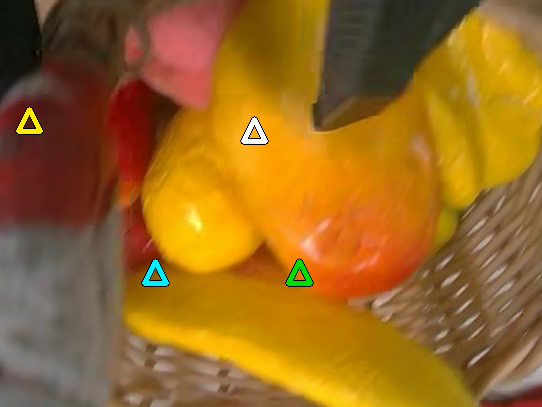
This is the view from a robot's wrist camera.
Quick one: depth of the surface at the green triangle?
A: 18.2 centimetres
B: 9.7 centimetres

A

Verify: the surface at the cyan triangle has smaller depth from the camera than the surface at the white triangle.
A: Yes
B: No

B

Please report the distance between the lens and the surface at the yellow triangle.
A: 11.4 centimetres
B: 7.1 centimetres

B

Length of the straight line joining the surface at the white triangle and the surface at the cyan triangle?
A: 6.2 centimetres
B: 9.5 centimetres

B

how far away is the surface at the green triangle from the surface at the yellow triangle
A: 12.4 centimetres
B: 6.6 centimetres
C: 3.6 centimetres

A

